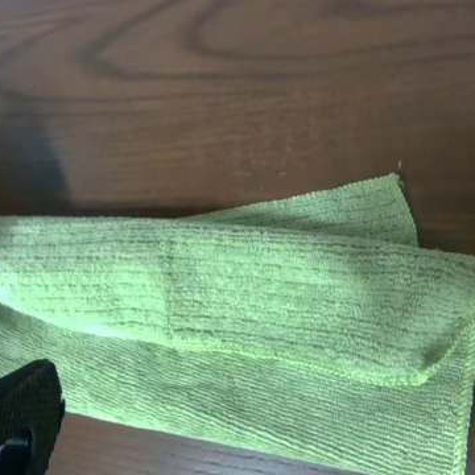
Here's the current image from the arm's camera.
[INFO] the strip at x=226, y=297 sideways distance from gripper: 1.8 cm left
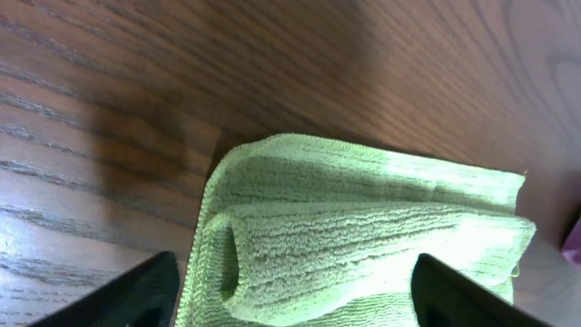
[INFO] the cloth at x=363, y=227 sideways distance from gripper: 3.4 cm right
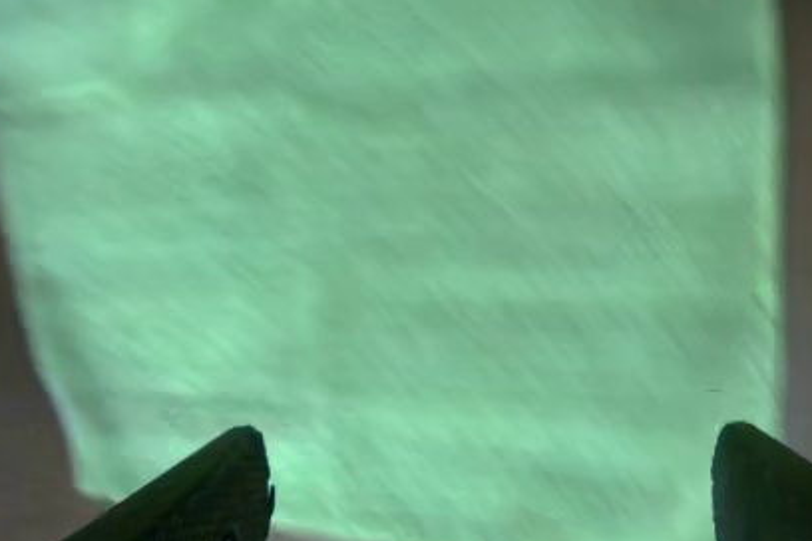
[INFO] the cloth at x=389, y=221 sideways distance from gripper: 3.3 cm left
